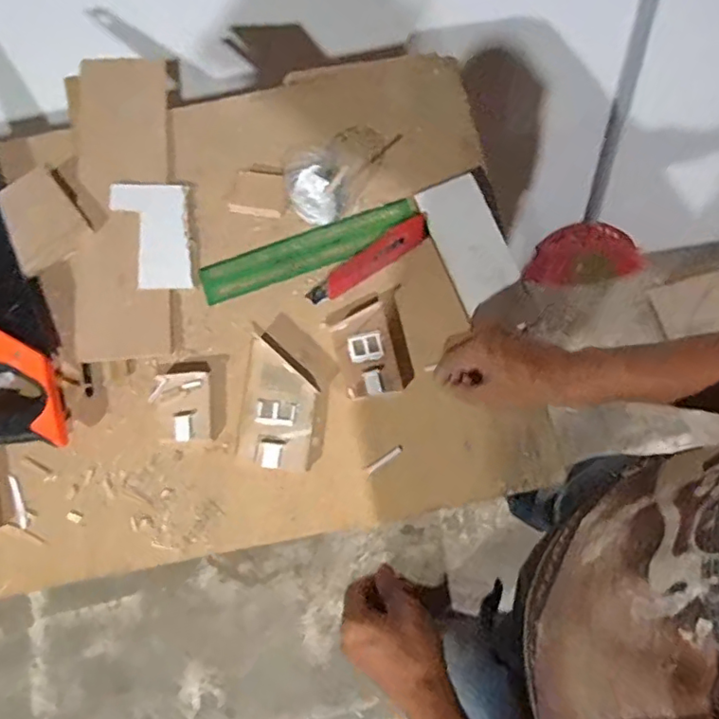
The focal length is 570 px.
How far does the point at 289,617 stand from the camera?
1.33 metres

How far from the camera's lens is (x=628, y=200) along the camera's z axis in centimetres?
136.9

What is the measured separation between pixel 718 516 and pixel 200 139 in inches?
25.91

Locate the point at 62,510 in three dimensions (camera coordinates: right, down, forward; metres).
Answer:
(-0.309, 0.157, 0.605)

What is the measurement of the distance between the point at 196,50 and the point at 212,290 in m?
0.60

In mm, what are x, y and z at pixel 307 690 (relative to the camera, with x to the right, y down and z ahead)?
(-115, 732, 1288)

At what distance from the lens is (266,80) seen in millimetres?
1059

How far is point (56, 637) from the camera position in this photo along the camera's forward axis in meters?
1.32

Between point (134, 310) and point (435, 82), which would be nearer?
point (134, 310)

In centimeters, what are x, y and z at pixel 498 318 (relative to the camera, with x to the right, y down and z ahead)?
(15.2, -4.5, 62.7)

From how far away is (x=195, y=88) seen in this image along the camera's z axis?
1.05 meters

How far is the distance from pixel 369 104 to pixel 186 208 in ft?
0.85

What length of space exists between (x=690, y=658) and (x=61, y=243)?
0.70 meters

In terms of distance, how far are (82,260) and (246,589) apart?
3.086ft

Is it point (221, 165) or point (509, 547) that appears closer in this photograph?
point (221, 165)

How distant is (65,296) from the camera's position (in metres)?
0.67

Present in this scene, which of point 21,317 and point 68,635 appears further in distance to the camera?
point 68,635

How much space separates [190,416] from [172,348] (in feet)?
0.28

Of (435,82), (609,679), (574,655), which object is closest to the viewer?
(609,679)

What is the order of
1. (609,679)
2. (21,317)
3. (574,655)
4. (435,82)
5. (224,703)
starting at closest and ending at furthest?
(609,679), (574,655), (21,317), (435,82), (224,703)

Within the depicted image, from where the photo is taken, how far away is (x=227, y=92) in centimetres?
105.7

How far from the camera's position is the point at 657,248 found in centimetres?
143.1

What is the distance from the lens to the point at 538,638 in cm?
39.4
